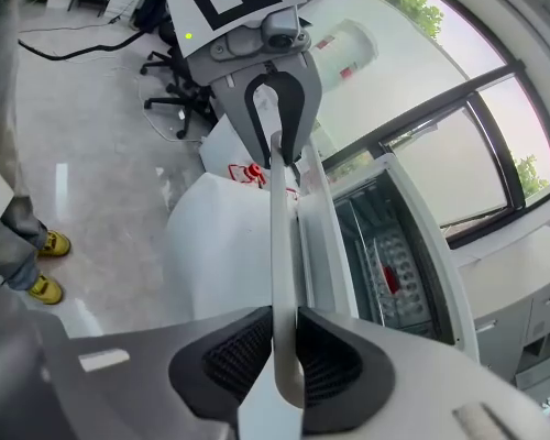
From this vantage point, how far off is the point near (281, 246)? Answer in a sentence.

It's about 12.7 centimeters away.

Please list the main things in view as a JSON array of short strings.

["gripper in the foreground", "second gripper", "long pale bar", "open white appliance", "yellow shoes", "office chair base", "black cable", "windows", "grey floor"]

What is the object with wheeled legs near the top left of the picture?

It is the base of a black office chair.

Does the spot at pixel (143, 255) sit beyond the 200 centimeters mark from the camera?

Nope

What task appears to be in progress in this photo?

Two grippers appear to be holding a long, pale bar in front of an open white appliance.

